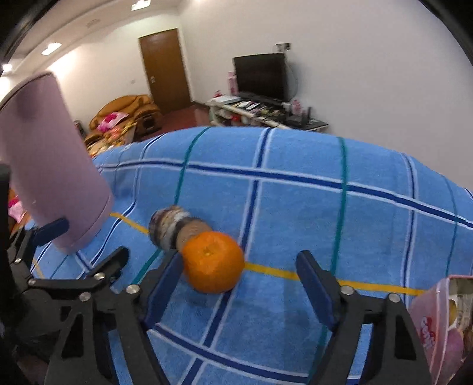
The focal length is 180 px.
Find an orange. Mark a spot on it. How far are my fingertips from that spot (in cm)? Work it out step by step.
Where the fingertips would meet: at (240, 254), depth ≈ 12.9 cm
Orange: at (214, 259), depth ≈ 11.5 cm
Ahead = object depth − fingertip depth = 11.5 − 12.9 = -1.4 cm
Right of the fingertips ≈ -1.7 cm
Down from the fingertips ≈ 0.0 cm
Straight-line distance = √(ahead² + right² + down²) = √((-1.4)² + (-1.7)² + 0.0²) = 2.2 cm
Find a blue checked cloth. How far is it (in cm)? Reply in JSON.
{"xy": [268, 187], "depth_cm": 15.5}
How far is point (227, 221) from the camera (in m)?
0.160
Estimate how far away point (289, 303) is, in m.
0.116
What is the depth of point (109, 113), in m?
2.456
